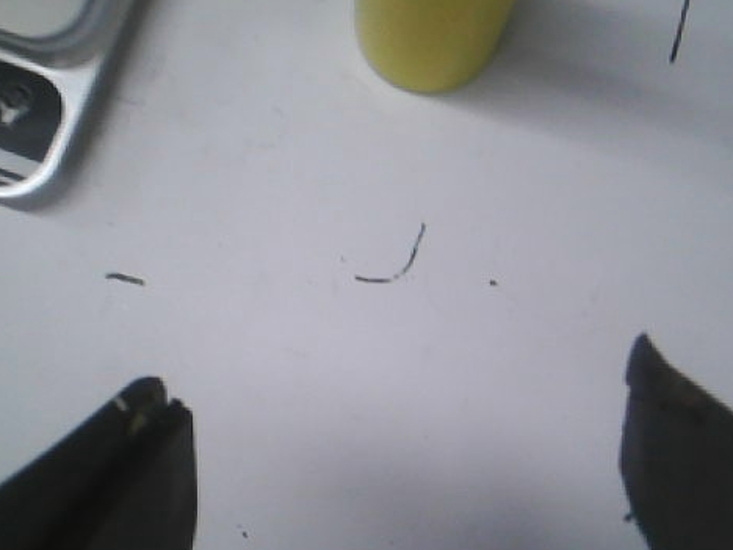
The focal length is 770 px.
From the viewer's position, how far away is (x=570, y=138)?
326 millimetres

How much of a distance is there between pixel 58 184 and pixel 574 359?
21.9 cm

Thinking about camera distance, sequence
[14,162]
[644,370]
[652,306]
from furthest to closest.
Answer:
1. [652,306]
2. [14,162]
3. [644,370]

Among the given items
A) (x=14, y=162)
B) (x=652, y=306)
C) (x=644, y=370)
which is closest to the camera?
(x=644, y=370)

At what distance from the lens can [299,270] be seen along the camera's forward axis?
0.314 meters

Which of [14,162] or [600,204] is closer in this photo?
[14,162]

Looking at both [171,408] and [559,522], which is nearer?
[171,408]

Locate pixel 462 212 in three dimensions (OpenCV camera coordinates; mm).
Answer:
(40, -26, 319)

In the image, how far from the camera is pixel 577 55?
0.332 m

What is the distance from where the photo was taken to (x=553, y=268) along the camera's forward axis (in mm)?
317

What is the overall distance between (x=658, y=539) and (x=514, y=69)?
258 mm

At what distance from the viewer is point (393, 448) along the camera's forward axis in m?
0.304

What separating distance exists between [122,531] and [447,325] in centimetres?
22.6

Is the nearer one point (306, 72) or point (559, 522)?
point (559, 522)

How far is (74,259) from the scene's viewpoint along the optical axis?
0.311 m

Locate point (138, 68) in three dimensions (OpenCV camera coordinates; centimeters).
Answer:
(-9.6, -8.7, 32.4)

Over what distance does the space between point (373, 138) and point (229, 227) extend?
71mm

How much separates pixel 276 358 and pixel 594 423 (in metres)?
0.128

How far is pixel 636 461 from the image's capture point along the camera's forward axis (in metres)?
0.111

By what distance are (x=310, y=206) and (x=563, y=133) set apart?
0.112m

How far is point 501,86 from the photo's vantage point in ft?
1.077

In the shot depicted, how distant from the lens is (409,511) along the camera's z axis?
300 millimetres

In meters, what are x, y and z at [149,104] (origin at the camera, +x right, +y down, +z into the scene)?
(-0.091, -0.071, 0.322)
